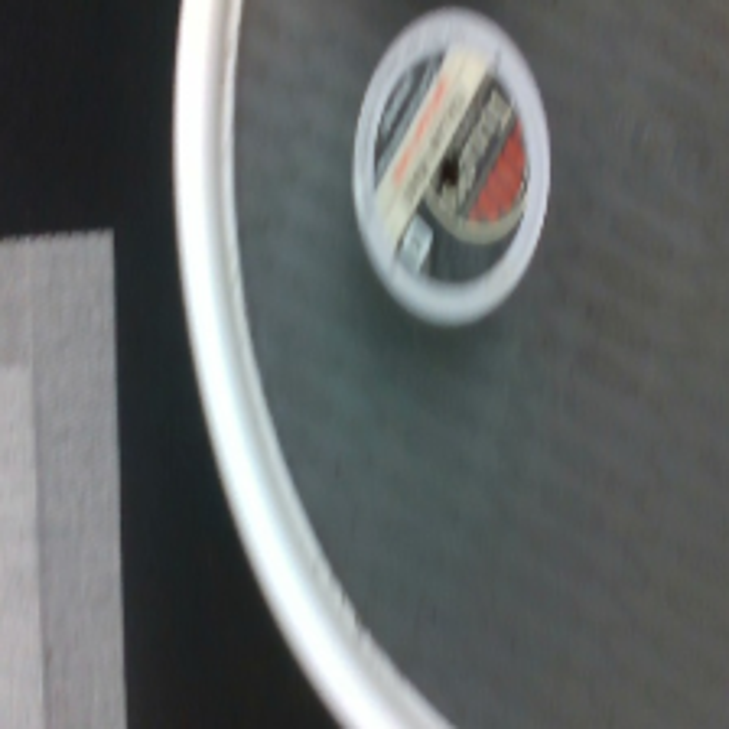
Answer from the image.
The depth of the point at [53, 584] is 410 mm.
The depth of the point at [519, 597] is 250 mm.
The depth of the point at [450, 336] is 251 mm.
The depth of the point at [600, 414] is 253 mm.
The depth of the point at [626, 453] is 253 mm.
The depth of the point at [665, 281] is 255 mm.
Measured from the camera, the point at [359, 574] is 247 mm away.
